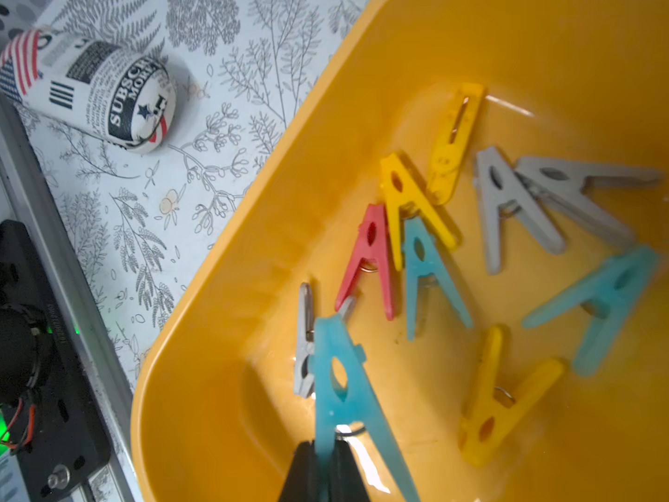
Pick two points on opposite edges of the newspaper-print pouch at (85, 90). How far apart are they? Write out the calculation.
True size ≈ 5.8 cm
Endpoints: (72, 125), (105, 40)
Size in the image = √((105 - 72)² + (125 - 40)²) = 91 px
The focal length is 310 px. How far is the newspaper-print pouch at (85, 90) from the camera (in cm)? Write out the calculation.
Depth = focal length · true size / size in the image = 310 · 5.8 / 91 = 19.8 cm
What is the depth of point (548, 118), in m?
0.15
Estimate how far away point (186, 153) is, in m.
0.22
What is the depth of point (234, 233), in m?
0.12
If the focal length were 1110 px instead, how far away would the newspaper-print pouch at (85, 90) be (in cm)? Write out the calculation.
Depth = focal length · true size / size in the image = 1110 · 5.8 / 91 = 70.7 cm
